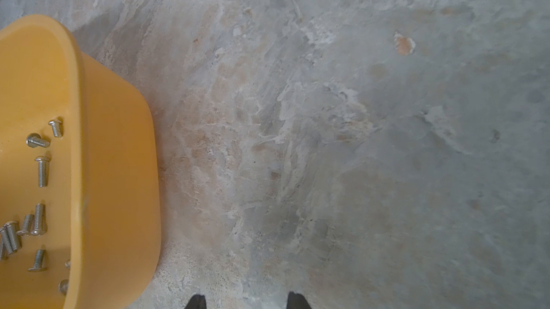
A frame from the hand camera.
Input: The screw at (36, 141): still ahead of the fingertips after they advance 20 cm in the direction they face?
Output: no
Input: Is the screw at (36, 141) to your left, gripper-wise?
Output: yes
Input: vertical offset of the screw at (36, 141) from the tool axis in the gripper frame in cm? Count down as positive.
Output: -0.8
